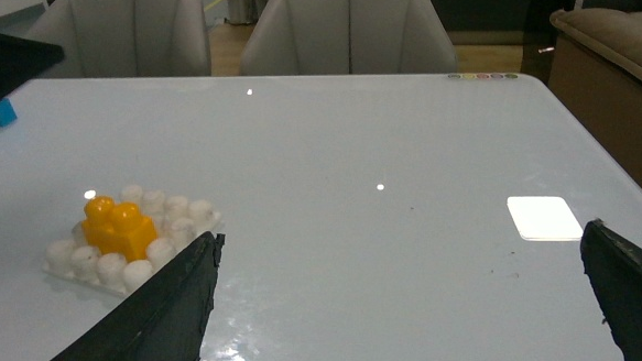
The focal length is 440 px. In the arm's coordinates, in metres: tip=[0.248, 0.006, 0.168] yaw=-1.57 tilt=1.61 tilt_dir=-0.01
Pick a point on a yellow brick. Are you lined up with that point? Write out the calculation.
Yellow brick: at (117, 228)
Spot straight below the gripper: below the picture
Gap right in the picture ~ -0.236 m
Gap up in the picture ~ 0.254 m
Picture right, in the arm's axes = (cos(yaw), sin(yaw)) = (cos(-1.57), sin(-1.57)) = (0.001, -1.000)
Picture up, in the arm's axes = (-sin(yaw), cos(yaw)) = (1.000, 0.001)
Move = gap right * picture right + gap up * picture up = -0.236 * (0.001, -1.000) + 0.254 * (1.000, 0.001) = (0.254, 0.236) m
New position = tip + move = (0.248, 0.006) + (0.254, 0.236) = (0.502, 0.242) m
Distance to move = sqrt(0.254**2 + 0.236**2) = 0.347 m
Lined up (within 0.02 m)? 0.347 >= 0.02, so no
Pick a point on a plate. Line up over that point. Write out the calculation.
Plate: at (77, 269)
Spot straight below the gripper: below the picture
Gap right in the picture ~ -0.274 m
Gap up in the picture ~ 0.234 m
Picture right, in the arm's axes = (cos(yaw), sin(yaw)) = (cos(-1.57), sin(-1.57)) = (0.001, -1.000)
Picture up, in the arm's axes = (-sin(yaw), cos(yaw)) = (1.000, 0.001)
Move = gap right * picture right + gap up * picture up = -0.274 * (0.001, -1.000) + 0.234 * (1.000, 0.001) = (0.234, 0.274) m
New position = tip + move = (0.248, 0.006) + (0.234, 0.274) = (0.482, 0.280) m
Distance to move = sqrt(0.234**2 + 0.274**2) = 0.360 m
Lined up before the move (within 0.02 m)? 0.360 >= 0.02, so no
